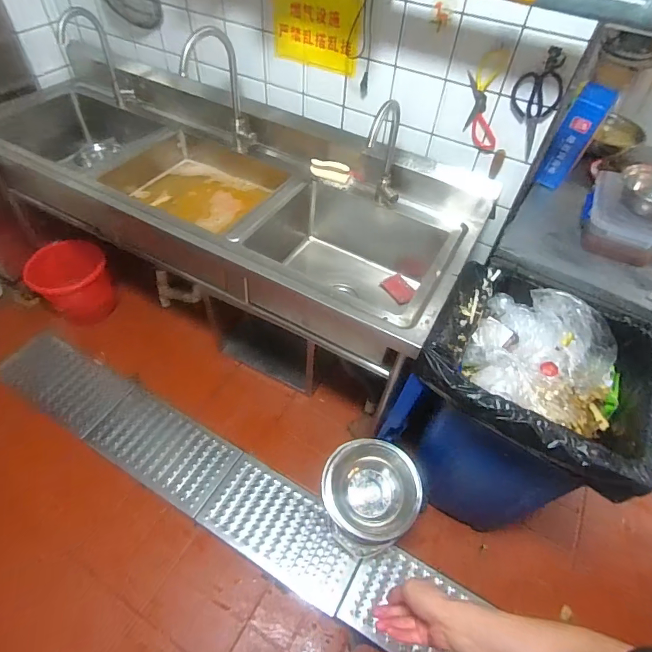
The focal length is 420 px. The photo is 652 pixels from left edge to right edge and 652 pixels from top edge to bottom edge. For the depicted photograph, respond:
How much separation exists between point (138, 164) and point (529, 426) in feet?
4.81

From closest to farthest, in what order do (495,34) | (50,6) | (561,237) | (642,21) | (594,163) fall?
(642,21) → (495,34) → (561,237) → (594,163) → (50,6)

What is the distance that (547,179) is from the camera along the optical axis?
1311mm

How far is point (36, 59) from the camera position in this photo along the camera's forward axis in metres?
1.57

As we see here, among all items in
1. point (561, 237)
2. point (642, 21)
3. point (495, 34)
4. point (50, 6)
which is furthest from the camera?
point (50, 6)

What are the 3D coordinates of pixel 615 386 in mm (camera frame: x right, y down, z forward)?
(749, 155, 1080)

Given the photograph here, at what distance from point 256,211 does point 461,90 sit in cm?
64.2

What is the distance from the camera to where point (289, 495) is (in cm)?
147.9

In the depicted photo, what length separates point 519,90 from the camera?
3.364ft

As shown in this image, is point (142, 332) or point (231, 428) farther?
point (142, 332)

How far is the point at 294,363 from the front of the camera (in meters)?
1.71

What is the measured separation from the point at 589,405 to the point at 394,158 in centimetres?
88.0

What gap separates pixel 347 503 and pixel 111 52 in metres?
1.75

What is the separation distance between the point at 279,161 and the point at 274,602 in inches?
57.49

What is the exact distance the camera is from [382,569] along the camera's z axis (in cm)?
135.3

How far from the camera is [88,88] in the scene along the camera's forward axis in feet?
5.52

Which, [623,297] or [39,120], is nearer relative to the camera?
[623,297]

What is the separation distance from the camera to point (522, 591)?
1.43m

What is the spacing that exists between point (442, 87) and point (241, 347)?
46.15 inches

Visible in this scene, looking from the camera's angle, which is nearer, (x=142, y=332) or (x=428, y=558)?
(x=428, y=558)

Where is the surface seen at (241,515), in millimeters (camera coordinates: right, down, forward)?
(-289, 648, 1427)

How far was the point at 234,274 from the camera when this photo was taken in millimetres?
1274

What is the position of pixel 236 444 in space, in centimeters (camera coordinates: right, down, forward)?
(-34.8, 46.0, 161.7)
